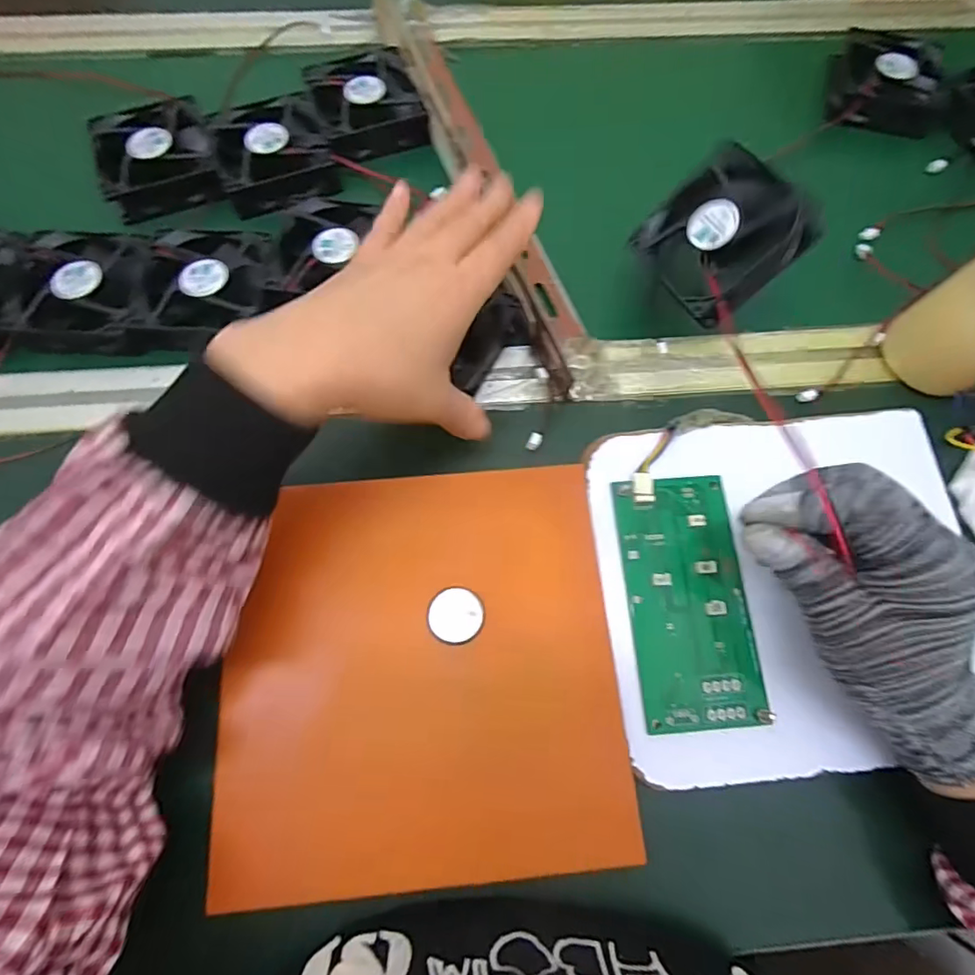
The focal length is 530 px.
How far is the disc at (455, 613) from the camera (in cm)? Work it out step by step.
Endpoints: (455, 586), (455, 645)
Physical size ≈ 3.1 cm
Size in the image = 645 - 586 = 59 px
Depth = focal length · physical size / size in the image = 530 · 3.1 / 59 = 27.8 cm
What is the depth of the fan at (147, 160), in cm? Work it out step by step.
Endpoints: (97, 176), (213, 145)
Physical size ≈ 8.8 cm
Size in the image = √((213 - 97)² + (176 - 145)²) = 120 px
Depth = focal length · physical size / size in the image = 530 · 8.8 / 120 = 38.9 cm
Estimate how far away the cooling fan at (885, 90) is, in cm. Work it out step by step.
Endpoints: (824, 83), (945, 84)
Physical size ≈ 9.9 cm
Size in the image = √((945 - 824)² + (84 - 83)²) = 121 px
Depth = focal length · physical size / size in the image = 530 · 9.9 / 121 = 43.4 cm
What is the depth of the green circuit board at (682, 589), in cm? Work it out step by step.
Endpoints: (668, 477), (711, 730)
Physical size ≈ 13.9 cm
Size in the image = √((711 - 668)² + (730 - 477)²) = 257 px
Depth = focal length · physical size / size in the image = 530 · 13.9 / 257 = 28.7 cm
